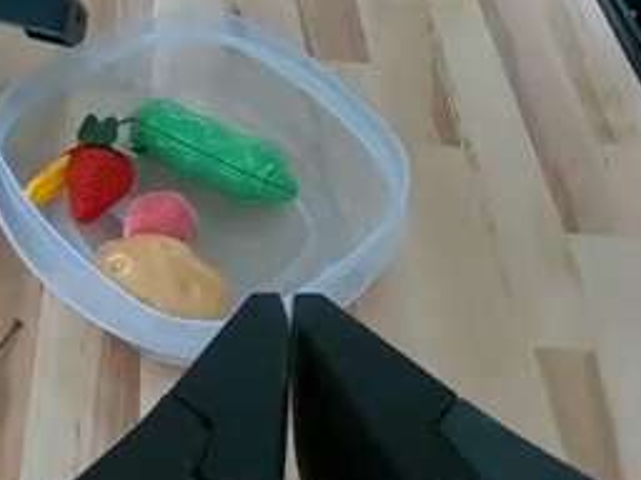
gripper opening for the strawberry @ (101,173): 0.03 m
